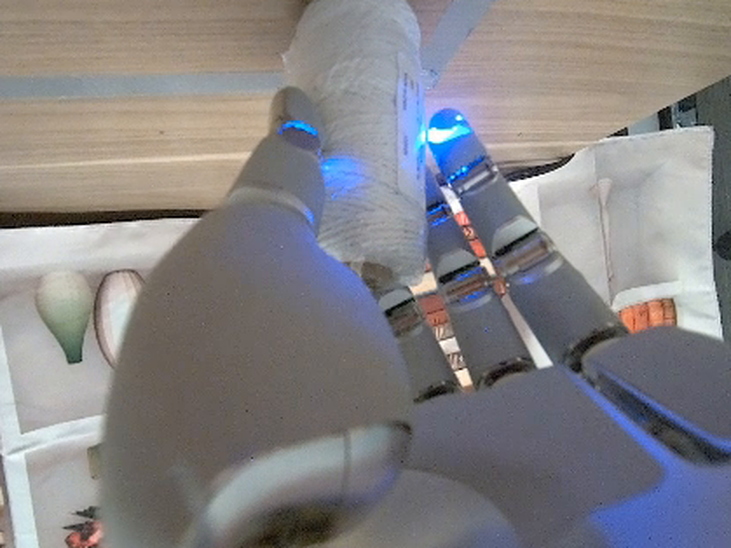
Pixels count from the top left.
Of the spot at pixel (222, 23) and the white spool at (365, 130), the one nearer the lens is the white spool at (365, 130).
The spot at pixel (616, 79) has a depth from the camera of 26 centimeters.
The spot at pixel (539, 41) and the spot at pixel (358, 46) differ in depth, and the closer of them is the spot at pixel (358, 46).
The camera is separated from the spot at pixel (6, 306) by 34 centimeters.
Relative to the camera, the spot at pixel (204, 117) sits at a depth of 23 centimeters.
